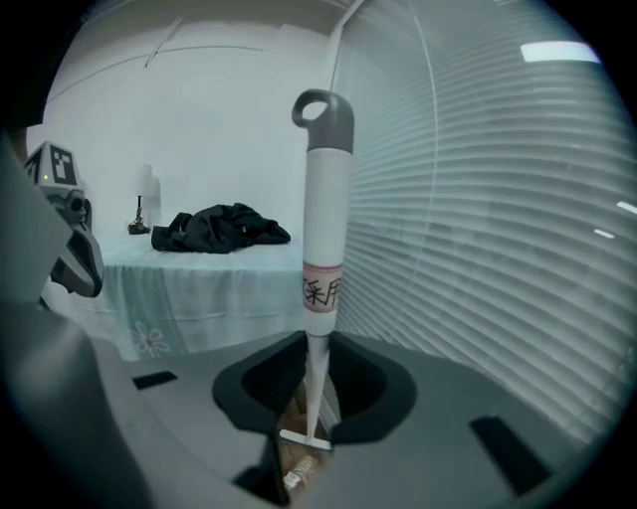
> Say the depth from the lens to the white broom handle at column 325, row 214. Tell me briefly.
7.5 centimeters or so.
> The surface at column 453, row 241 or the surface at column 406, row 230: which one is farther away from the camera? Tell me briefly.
That's the surface at column 406, row 230.
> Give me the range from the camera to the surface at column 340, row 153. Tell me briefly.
It's about 6.6 centimeters away.
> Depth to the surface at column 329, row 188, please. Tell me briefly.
7.1 centimeters, roughly.
